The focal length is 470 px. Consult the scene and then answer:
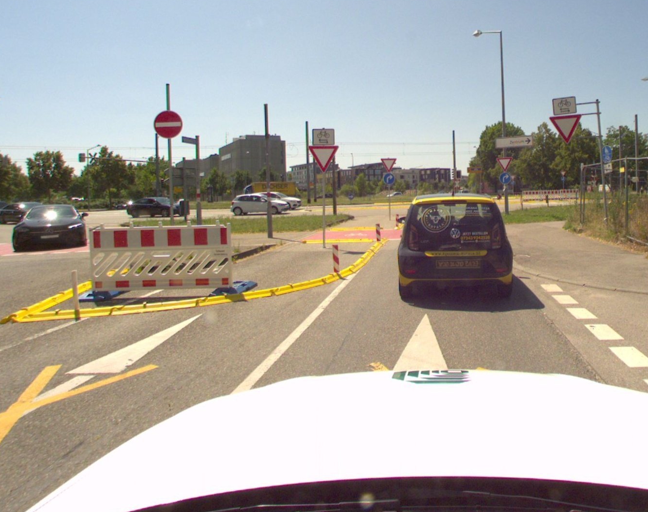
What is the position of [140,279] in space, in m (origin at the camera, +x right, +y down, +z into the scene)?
(-2.75, 0.31, 8.32)

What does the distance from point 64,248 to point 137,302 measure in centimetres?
1198

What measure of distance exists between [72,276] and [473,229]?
837 cm

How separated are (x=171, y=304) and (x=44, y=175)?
262 ft

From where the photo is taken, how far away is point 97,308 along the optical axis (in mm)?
7402

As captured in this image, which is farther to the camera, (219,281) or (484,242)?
(219,281)

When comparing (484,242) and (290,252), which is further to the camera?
(290,252)

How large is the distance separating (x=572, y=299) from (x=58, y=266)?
11444 mm

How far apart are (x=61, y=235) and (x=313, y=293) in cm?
1394

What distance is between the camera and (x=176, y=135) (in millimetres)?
10991

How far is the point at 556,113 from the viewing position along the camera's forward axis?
446 inches

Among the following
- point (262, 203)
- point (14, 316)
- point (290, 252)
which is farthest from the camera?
point (262, 203)

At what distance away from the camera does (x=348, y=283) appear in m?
8.04

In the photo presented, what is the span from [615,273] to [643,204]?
3.07 metres

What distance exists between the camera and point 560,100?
11302 millimetres

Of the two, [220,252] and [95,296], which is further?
[220,252]

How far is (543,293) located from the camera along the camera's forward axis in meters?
6.49

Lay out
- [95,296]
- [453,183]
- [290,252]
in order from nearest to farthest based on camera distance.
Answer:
[95,296]
[290,252]
[453,183]

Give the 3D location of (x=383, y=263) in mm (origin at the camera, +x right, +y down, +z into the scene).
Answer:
(1330, 152, 10012)

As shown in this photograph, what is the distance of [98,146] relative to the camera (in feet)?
263

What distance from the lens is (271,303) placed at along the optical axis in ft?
22.9

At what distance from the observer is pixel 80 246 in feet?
61.1

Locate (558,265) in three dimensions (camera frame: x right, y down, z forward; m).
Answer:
(4.44, 0.23, 8.26)
